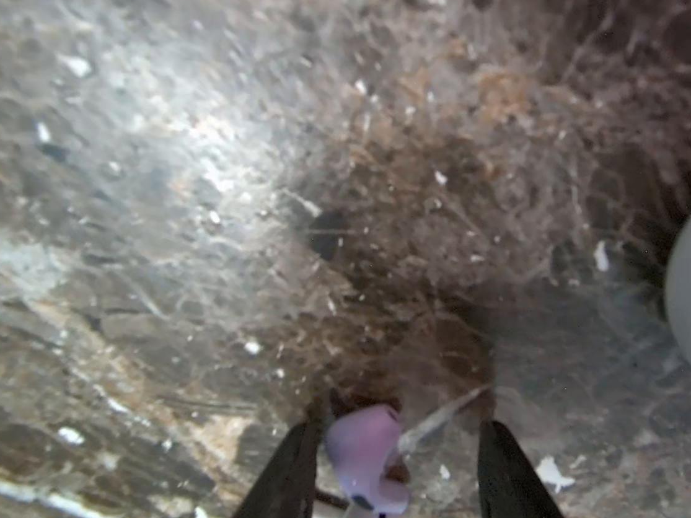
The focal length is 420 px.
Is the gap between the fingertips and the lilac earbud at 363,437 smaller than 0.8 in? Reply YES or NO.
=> YES
